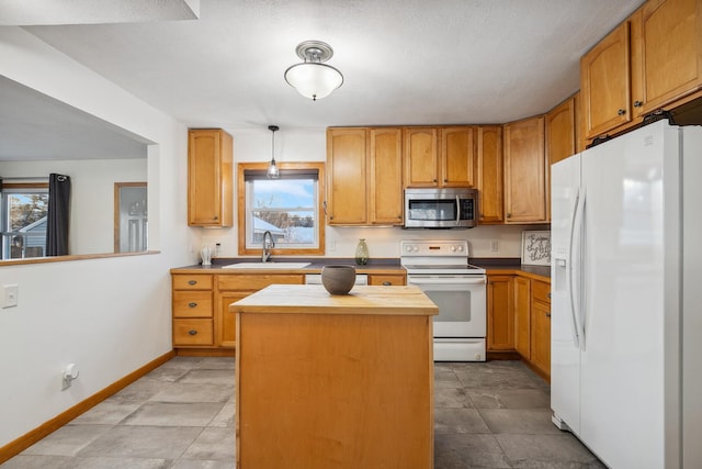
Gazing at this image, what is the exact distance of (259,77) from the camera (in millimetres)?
2523

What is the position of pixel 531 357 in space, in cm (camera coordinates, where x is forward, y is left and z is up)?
(302, -156, -106)

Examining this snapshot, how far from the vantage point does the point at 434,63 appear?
7.61 ft

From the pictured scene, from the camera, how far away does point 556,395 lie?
2.16 m

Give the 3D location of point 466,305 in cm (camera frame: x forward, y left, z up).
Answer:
(331, -109, -67)

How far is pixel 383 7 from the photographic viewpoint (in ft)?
5.77

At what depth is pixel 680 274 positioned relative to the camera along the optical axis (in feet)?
4.41

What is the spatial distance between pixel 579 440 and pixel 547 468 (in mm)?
409

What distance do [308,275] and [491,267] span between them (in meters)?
1.87

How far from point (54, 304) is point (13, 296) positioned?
0.92ft

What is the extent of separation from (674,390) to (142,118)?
3764 mm

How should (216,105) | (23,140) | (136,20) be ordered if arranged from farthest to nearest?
(23,140) → (216,105) → (136,20)

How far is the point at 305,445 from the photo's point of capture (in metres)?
1.51

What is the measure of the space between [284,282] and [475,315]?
6.01ft

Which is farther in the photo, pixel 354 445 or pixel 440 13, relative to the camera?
pixel 440 13

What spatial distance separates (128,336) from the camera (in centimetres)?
282

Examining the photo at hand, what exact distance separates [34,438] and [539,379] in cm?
351

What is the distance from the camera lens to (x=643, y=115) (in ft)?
5.91

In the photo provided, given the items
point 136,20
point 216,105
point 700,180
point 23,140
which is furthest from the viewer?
point 23,140

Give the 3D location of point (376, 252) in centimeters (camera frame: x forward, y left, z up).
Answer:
(394, -29, -20)

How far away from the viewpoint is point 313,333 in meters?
1.52

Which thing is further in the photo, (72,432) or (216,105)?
(216,105)

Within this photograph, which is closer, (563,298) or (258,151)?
(563,298)
